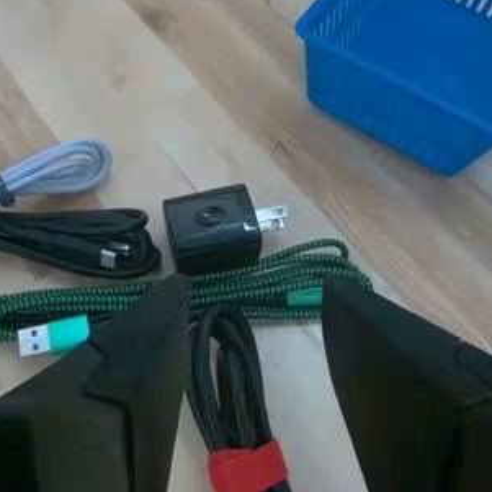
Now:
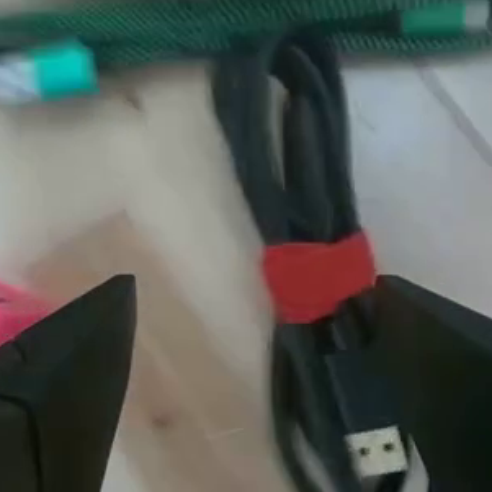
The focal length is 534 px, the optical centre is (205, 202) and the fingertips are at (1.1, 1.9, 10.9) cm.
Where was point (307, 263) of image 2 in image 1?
[238, 465]
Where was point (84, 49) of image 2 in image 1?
[83, 317]
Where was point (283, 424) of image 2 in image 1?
out of view
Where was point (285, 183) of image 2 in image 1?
[220, 408]
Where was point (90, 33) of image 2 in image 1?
[87, 306]
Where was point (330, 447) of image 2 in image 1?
out of view
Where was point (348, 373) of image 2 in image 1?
out of view
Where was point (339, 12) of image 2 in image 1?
[248, 294]
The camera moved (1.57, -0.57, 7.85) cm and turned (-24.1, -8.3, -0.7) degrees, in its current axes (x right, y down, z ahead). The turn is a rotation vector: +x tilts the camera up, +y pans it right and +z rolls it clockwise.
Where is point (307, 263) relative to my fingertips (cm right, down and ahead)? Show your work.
Match in image 1: (238, 465)
Lens distortion: small
Corrected for the turn = (238, 465) rotated by (24.1, 8.3, 0.7) degrees = (309, 225)
Disparity in y = 225 - 263 = -38 px
Pixels from centre = 225 - 202 = 23 px
Depth = (focal length * move down - pixels from centre * move ahead) / disparity = (534 * (-0.57) - 23 * 7.85) / (-38) = (-304.38 - 180.55) / (-38) = -484.93 / (-38) = 12.8 cm
Right of the camera = (x - centre x) * depth / focal length = (307 - 205) * 12.8 / 534 = 2.4 cm
Down from the camera = (y - centre y) * depth / focal length = (263 - 202) * 12.8 / 534 = 1.5 cm
From the fingertips = (right, down, depth) - fingertips = (2.4, 1.5, 12.8) - (1.1, 1.9, 10.9) = (1.3, -0.4, 1.9) cm
Between the fingers? no
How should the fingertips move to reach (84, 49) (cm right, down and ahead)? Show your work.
Match in image 1: (83, 317)
Lens distortion: small
Corrected for the turn = (83, 317) rotated by (24.1, 8.3, 0.7) degrees = (163, 88)
Disparity in x = 163 - 84 = 79 px
Pixels from centre = 163 - 205 = -42 px
Depth = (focal length * move right - pixels from centre * move ahead) / disparity = (534 * 1.57 - (-42) * 7.85) / 79 = (838.38 - (-329.7)) / 79 = 1168.08 / 79 = 14.8 cm
Right of the camera = (x - centre x) * depth / focal length = (84 - 205) * 14.8 / 534 = -3.4 cm
Down from the camera = (y - centre y) * depth / focal length = (49 - 202) * 14.8 / 534 = -4.2 cm
From the fingertips = (right, down, depth) - fingertips = (-3.4, -4.2, 14.8) - (1.1, 1.9, 10.9) = (-4.5, -6.1, 3.9) cm
Between the fingers? no
